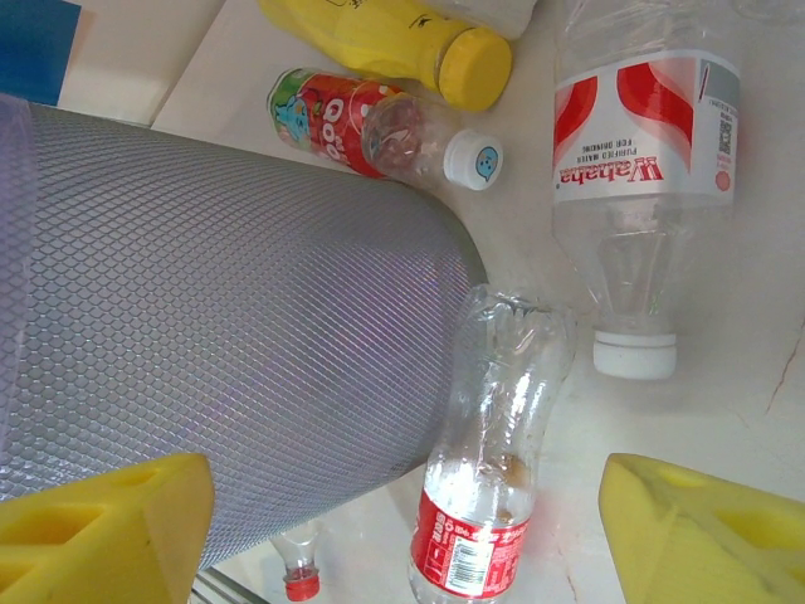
If this image were projected onto a see-through screen, is the white-capped bottle @ (642,164) on the right or left for viewers on the projector's side?
right
If the robot grabbed the small red-and-green-labelled bottle @ (352,120) when it meant to grab the white-capped bottle @ (642,164), did it err to the right or left?
left
Trimming the picture strip by strip from its bottom, does the white-capped bottle @ (642,164) survive longer than the yellow bottle @ (390,38)?
no
